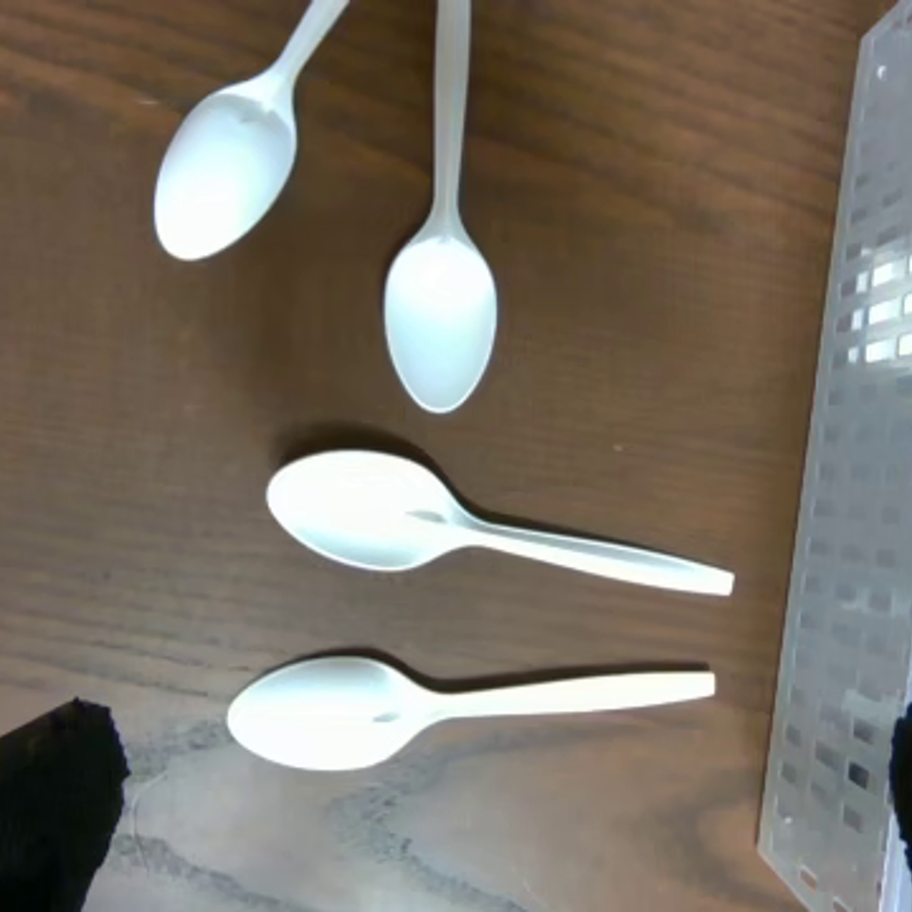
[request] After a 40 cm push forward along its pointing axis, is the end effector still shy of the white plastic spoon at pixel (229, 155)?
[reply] no
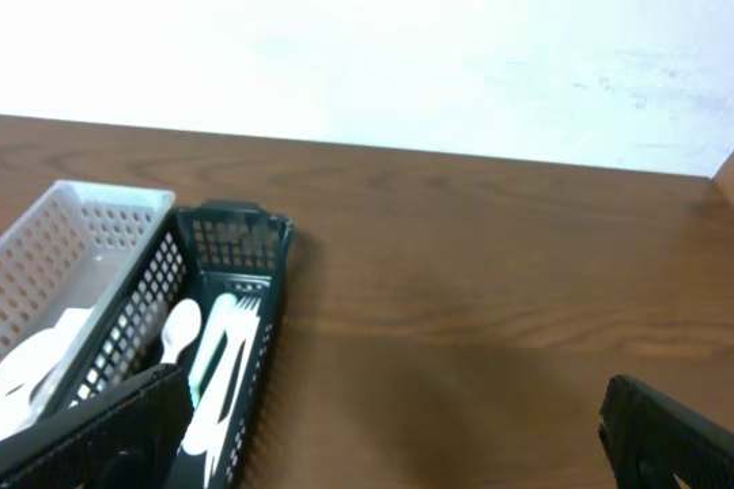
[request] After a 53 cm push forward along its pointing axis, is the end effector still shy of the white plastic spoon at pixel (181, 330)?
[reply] no
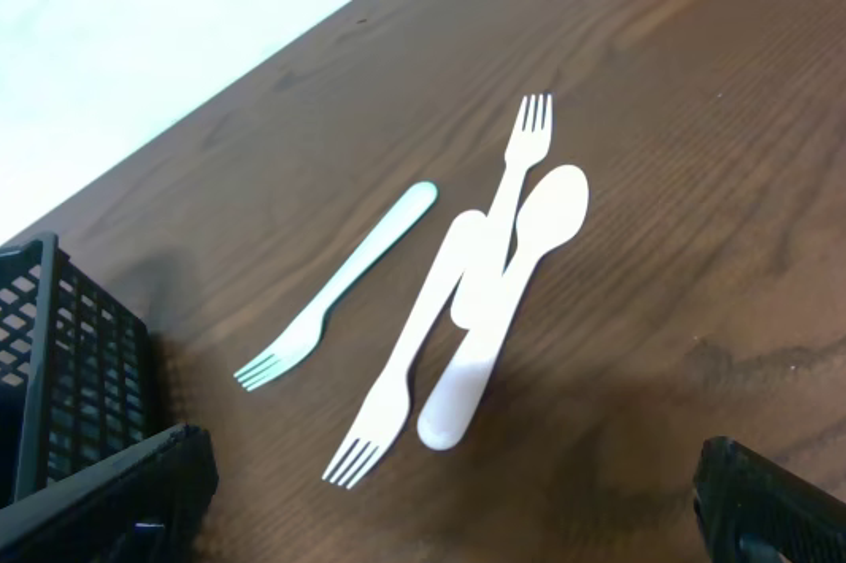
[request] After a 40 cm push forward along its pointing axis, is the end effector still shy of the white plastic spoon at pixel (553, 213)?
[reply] no
